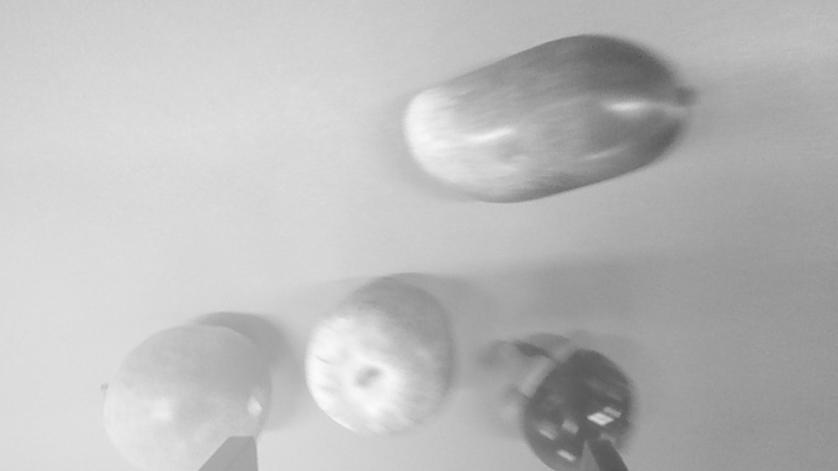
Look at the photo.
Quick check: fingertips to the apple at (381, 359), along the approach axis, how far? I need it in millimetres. 82
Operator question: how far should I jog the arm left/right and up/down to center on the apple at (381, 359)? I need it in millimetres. left 22, up 11
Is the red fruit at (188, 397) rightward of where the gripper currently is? no
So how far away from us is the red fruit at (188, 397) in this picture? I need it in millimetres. 255
